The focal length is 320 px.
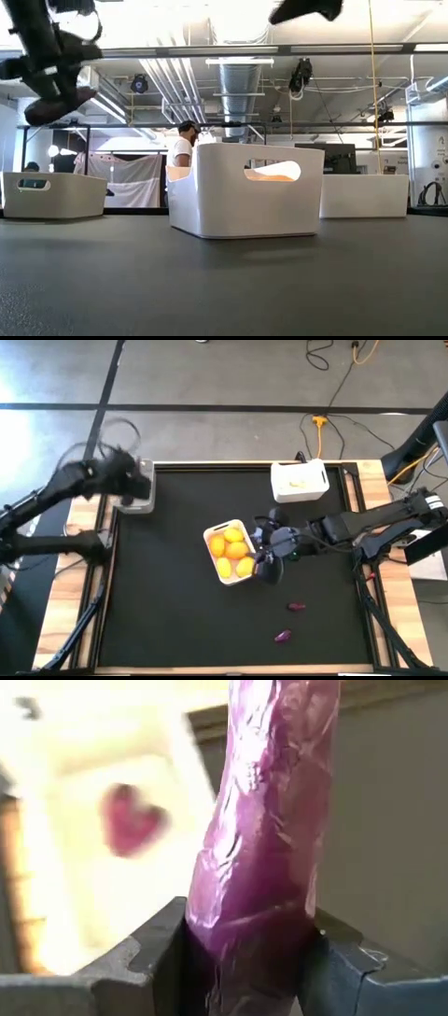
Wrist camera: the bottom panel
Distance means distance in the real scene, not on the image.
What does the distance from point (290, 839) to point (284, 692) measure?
0.101 ft

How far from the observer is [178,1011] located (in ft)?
0.268

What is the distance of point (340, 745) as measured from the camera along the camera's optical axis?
0.355 meters

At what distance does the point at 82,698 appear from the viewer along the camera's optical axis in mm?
338

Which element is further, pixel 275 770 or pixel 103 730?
pixel 103 730

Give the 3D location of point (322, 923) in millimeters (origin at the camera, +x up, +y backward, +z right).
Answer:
(-20, -83, 25)

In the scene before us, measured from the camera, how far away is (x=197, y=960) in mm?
80

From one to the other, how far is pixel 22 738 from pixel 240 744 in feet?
0.858

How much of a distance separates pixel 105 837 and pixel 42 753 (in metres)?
0.092

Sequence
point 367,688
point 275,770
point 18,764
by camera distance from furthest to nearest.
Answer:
1. point 367,688
2. point 18,764
3. point 275,770

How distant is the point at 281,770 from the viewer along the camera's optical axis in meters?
0.070

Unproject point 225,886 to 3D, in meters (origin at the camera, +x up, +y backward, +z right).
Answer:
(-0.009, -0.075, 0.000)

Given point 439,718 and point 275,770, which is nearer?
point 275,770

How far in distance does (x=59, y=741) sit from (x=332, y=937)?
0.935ft

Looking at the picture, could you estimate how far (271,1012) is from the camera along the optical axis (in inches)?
3.32

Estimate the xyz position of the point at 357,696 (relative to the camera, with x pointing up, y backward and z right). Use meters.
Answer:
(0.170, -0.367, 0.150)

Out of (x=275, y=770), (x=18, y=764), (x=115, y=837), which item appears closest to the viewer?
(x=275, y=770)

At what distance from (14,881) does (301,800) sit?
0.306 m

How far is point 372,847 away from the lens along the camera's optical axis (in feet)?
1.092

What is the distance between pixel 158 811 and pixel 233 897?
0.255m

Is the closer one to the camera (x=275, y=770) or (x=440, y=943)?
(x=275, y=770)

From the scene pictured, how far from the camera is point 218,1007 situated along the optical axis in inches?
3.15

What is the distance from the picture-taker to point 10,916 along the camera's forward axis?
0.280 metres
